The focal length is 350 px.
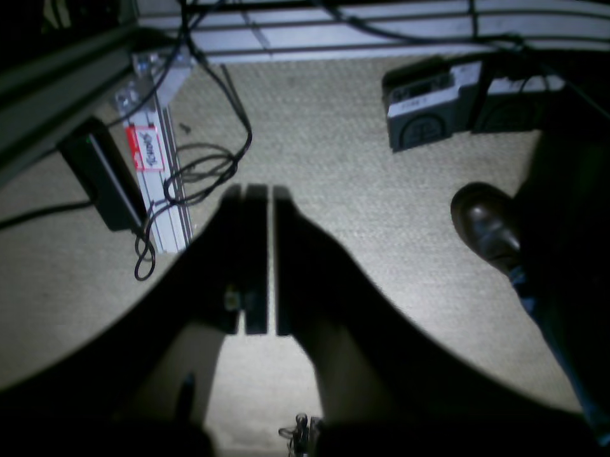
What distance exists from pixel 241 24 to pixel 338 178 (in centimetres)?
31.4

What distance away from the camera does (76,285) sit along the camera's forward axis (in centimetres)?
87.4

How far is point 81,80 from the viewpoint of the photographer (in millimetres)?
301

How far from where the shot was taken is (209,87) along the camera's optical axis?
540 mm

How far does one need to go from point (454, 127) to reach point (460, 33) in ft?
0.507

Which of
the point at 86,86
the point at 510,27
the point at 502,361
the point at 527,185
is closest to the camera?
the point at 86,86

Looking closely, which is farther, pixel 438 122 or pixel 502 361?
pixel 502 361

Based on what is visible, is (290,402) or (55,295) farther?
(290,402)

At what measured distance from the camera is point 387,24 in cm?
46.0

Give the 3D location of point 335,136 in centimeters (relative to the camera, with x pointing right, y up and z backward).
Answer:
(5.0, 15.8, -61.1)

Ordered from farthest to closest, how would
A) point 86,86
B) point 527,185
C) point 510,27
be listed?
1. point 527,185
2. point 510,27
3. point 86,86

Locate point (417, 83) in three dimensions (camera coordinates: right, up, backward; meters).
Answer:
(0.160, 0.211, -0.526)

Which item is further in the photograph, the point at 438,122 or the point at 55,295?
the point at 55,295

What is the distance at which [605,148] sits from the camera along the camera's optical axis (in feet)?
1.909

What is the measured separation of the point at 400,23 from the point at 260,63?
0.662 ft

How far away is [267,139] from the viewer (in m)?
0.602

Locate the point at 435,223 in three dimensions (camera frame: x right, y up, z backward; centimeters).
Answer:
(26.5, 1.0, -75.1)

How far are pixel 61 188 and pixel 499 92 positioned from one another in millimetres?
835

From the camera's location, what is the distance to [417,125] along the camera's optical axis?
0.573 metres

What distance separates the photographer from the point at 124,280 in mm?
872

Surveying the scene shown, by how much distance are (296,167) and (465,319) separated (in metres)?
0.643

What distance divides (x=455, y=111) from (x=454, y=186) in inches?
6.80

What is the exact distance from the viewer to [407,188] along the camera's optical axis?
69.1 centimetres
